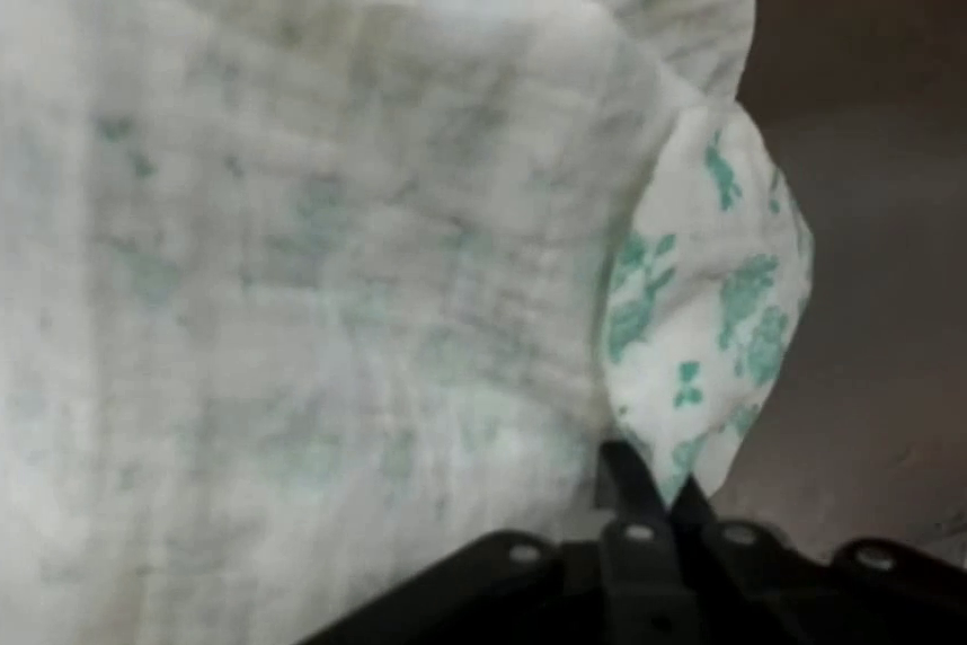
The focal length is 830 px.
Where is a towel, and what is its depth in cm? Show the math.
Position in the image: (408, 235)
Edges: (6, 368), (778, 368)
Span in pixels = 778 - 6 = 772 px
Real span ≈ 14.7 cm
Distance from the camera = focal length * real span / span in pixels = 830 * 14.7 / 772 = 15.8 cm
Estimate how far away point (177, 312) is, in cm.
15.9
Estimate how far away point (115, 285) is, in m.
0.155
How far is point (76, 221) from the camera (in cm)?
14.9
